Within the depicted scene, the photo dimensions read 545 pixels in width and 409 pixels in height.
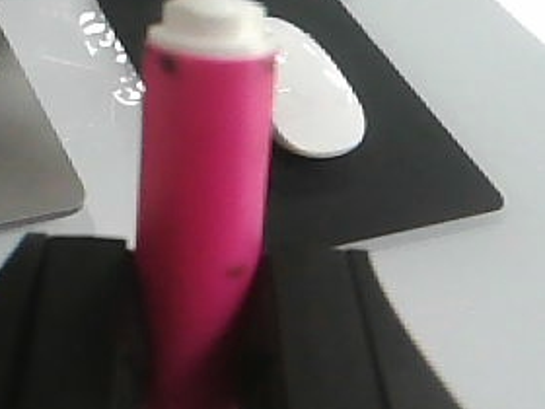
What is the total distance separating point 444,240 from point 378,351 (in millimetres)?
399

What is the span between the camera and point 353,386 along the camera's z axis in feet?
0.30

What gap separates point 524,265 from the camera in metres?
0.49

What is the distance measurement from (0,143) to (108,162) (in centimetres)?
5.2

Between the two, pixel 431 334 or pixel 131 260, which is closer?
pixel 131 260

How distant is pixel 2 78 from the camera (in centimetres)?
45.3

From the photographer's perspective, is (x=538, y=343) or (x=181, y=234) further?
(x=538, y=343)

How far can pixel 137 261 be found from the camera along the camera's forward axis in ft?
0.36

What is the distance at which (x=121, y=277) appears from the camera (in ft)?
0.35

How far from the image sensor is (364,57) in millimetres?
575

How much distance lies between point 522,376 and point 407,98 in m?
0.18

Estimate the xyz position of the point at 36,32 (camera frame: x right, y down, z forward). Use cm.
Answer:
(-12.7, -9.2, 50.0)

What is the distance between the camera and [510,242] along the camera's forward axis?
503 mm

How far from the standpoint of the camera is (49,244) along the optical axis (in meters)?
0.11

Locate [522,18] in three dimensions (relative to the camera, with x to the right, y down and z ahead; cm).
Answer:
(17.3, -12.9, 66.8)

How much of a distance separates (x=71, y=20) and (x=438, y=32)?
24.5 cm

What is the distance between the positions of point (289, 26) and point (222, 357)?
0.44 meters

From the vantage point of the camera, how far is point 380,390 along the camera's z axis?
0.09 metres

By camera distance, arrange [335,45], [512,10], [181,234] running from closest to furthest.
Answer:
[181,234] < [335,45] < [512,10]

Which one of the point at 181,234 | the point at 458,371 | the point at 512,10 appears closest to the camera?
the point at 181,234

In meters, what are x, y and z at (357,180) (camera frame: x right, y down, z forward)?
(0.043, -0.013, 0.496)

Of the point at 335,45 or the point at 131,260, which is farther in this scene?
the point at 335,45

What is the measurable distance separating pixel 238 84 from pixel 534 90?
54.1cm
